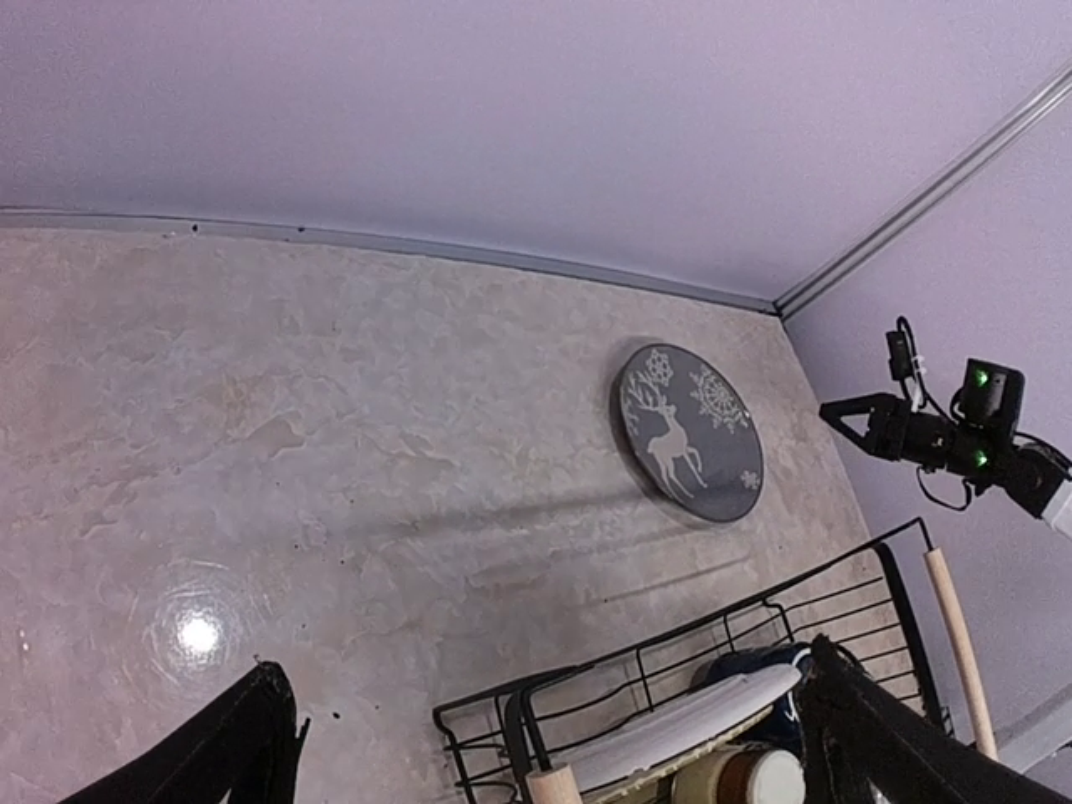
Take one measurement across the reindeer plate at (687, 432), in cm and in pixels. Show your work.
Real size ≈ 21.6 cm
Edge pixels: (635, 351), (745, 515)
Size in the image = √((745 - 635)² + (515 - 351)²) = 197 px
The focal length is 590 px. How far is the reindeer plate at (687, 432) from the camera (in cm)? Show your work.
Depth = focal length · real size / size in the image = 590 · 21.6 / 197 = 64.7 cm
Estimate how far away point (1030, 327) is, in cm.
62.2
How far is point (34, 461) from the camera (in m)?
0.30
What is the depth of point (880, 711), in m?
0.07
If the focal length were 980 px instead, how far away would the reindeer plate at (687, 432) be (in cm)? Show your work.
Depth = focal length · real size / size in the image = 980 · 21.6 / 197 = 107.5 cm
